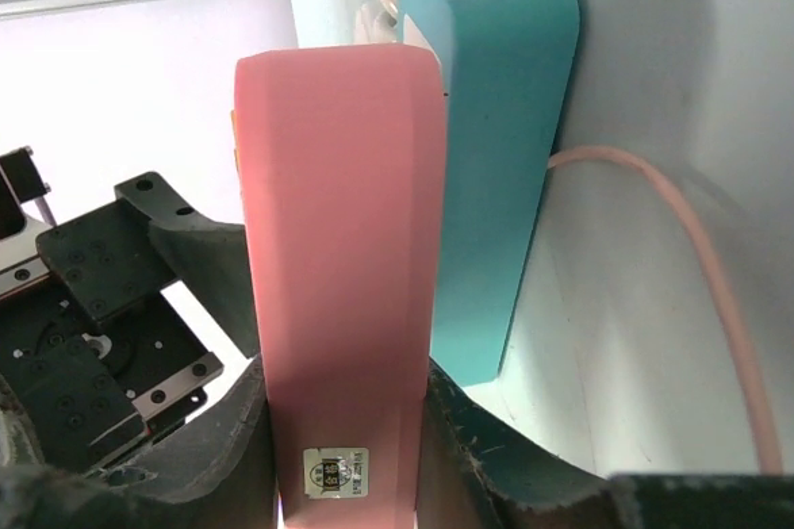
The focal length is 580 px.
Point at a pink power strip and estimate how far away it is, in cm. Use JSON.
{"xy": [337, 119], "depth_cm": 8.5}
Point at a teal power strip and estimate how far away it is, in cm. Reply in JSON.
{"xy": [493, 20], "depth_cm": 13.0}
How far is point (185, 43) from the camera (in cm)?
84.2
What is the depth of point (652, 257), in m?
0.127
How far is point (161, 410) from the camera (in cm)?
23.3
